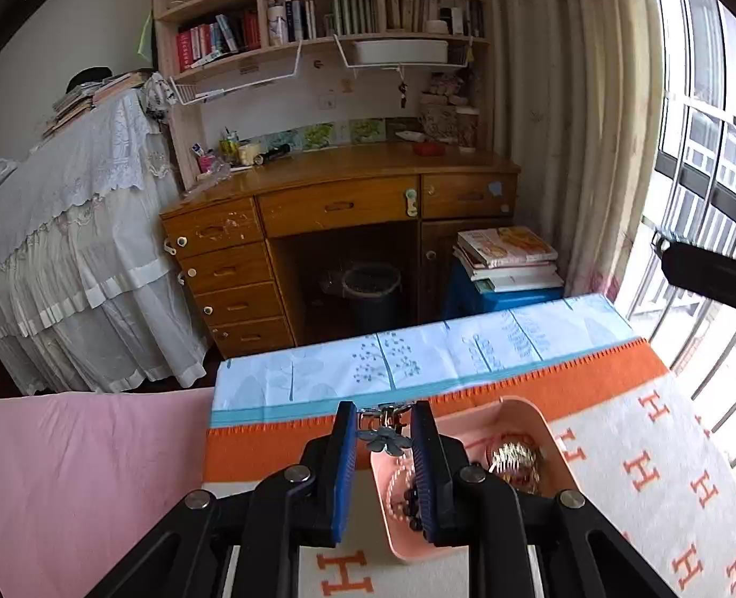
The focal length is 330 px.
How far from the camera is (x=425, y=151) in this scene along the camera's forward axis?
1036 millimetres

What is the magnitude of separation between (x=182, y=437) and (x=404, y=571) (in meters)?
0.440

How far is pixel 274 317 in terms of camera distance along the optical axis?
46.83 inches

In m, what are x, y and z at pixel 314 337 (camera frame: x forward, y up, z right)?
(1.382, -0.164, -0.227)

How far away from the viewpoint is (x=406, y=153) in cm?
108.2

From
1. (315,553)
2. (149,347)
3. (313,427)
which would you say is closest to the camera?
(315,553)

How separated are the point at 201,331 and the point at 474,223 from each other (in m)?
1.173

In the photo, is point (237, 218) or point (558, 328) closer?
point (558, 328)

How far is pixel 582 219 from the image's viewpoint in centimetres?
67.2

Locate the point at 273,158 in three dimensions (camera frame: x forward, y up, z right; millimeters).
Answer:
(1199, 572, -380)

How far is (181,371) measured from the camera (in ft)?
3.674

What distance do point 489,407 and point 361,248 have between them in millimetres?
1180

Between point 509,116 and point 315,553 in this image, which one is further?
point 509,116

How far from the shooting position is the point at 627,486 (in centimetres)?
22.8

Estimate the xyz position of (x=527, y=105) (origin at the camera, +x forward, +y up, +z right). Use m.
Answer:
(0.830, 0.635, 0.498)

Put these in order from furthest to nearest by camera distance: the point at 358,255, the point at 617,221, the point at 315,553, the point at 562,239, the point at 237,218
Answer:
the point at 358,255, the point at 237,218, the point at 562,239, the point at 617,221, the point at 315,553

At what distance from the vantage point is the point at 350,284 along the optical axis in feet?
4.327

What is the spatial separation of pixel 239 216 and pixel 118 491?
80.9 centimetres

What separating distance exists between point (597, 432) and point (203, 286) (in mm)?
1170

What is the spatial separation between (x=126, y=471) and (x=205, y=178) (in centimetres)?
105.5

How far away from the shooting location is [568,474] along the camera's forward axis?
0.224m

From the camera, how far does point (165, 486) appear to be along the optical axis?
0.394m

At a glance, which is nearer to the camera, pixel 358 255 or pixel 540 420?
pixel 540 420
